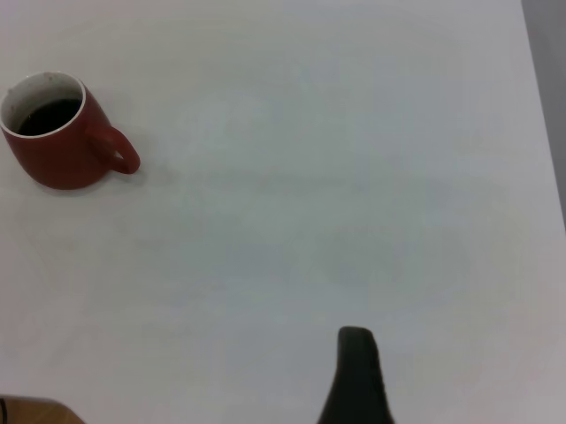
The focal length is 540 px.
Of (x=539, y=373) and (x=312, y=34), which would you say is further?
(x=312, y=34)

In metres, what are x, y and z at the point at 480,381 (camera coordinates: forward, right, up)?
(0.465, 0.173, -0.141)

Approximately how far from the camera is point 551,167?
1.887 feet

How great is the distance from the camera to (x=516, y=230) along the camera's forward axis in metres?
0.537

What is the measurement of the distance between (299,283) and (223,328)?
0.082 m

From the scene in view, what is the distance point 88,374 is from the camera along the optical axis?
0.466m

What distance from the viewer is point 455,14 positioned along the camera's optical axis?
687 mm

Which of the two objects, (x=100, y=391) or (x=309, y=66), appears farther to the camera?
(x=309, y=66)

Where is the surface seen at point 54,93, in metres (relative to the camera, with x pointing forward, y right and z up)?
(0.547, -0.225, 0.125)

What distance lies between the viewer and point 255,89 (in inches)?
24.47

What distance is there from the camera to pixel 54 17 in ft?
2.205

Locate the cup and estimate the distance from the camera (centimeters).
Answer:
(57,150), 51.1 centimeters

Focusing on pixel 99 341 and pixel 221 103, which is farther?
pixel 221 103

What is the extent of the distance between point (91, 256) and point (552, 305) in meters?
0.434

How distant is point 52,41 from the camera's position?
0.653 meters

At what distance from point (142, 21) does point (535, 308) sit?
54.7 centimetres

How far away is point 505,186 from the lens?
562mm

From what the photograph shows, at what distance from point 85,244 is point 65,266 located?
0.027m
